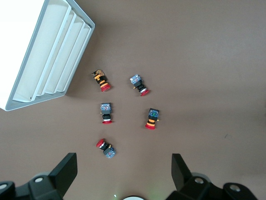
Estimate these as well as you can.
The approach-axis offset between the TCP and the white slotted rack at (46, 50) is 23 cm.
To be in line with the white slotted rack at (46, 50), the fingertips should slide 20 cm left.
